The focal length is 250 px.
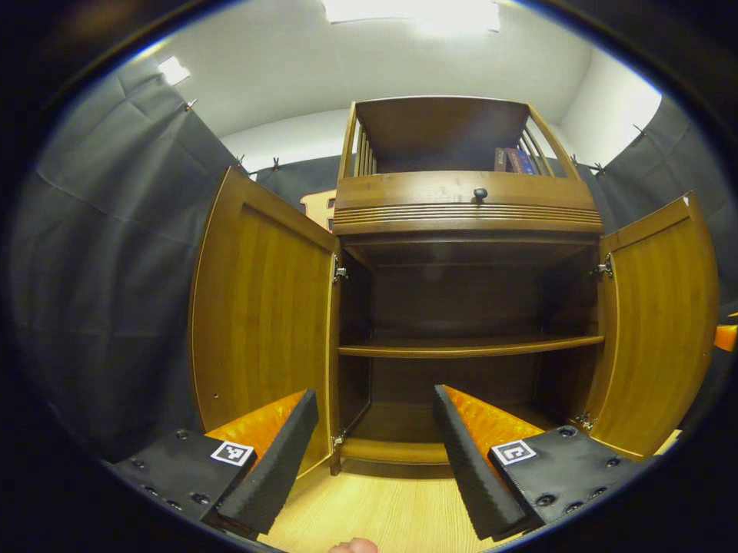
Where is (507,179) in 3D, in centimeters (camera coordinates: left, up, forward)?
(-29.5, 23.8, 42.9)

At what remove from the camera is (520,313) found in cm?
67.5

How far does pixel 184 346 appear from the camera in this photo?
0.708 meters

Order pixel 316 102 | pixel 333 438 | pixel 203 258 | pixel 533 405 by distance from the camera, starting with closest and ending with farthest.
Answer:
pixel 203 258
pixel 333 438
pixel 533 405
pixel 316 102

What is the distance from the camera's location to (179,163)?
2.144ft

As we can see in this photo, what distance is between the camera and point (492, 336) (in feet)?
2.090

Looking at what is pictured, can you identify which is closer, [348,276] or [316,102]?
[348,276]

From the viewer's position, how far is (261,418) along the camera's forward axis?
0.100m

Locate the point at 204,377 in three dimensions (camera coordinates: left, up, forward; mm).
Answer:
(156, -108, 177)

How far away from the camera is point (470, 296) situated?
0.726m

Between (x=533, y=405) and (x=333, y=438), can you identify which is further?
(x=533, y=405)

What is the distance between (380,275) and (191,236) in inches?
30.35

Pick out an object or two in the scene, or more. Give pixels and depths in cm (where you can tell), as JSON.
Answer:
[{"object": "wooden shoe cabinet", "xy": [468, 223], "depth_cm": 42.3}, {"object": "bare inner shelf", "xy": [472, 346]}, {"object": "dark knob", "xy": [480, 194], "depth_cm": 41.4}]

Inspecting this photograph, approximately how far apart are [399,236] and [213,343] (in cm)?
37.2

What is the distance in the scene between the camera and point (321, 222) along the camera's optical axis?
1033 mm

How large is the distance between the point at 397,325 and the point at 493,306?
31.9cm

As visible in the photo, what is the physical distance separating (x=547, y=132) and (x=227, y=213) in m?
0.798

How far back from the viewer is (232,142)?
2280 millimetres
